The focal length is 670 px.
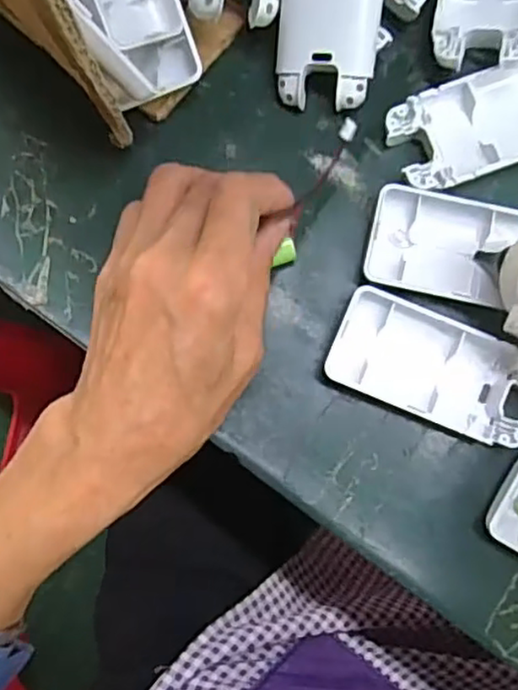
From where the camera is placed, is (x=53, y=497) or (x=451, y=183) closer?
(x=53, y=497)

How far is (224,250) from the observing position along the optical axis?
0.817 feet

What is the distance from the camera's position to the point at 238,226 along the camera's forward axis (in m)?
0.254

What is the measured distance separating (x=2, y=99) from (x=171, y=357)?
0.168 metres

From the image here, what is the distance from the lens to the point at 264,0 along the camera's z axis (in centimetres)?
30.5

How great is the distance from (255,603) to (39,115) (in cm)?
35.7

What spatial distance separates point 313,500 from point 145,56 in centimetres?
21.3

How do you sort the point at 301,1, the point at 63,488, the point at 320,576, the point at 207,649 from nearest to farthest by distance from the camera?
the point at 63,488 < the point at 301,1 < the point at 207,649 < the point at 320,576

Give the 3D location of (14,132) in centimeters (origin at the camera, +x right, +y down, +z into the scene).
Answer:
(-11.6, -10.0, 32.3)

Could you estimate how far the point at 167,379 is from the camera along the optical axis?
9.87 inches

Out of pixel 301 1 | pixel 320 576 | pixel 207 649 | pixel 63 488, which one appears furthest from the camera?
pixel 320 576

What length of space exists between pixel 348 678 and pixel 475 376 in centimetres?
29.2

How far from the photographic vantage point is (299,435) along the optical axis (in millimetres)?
313

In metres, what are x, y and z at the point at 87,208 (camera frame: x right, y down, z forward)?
(-0.081, -0.064, 0.320)

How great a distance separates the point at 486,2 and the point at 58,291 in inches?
9.35

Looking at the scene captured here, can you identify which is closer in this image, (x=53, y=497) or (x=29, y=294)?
(x=53, y=497)

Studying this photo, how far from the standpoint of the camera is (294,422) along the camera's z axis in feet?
1.029

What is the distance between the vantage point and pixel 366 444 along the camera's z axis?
31.4 cm

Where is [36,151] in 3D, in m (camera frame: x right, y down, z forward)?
(-0.106, -0.091, 0.322)

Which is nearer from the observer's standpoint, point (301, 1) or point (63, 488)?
point (63, 488)

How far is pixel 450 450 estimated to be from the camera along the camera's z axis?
12.42 inches

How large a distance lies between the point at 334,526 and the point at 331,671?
0.239 meters

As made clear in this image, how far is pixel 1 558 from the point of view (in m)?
0.262
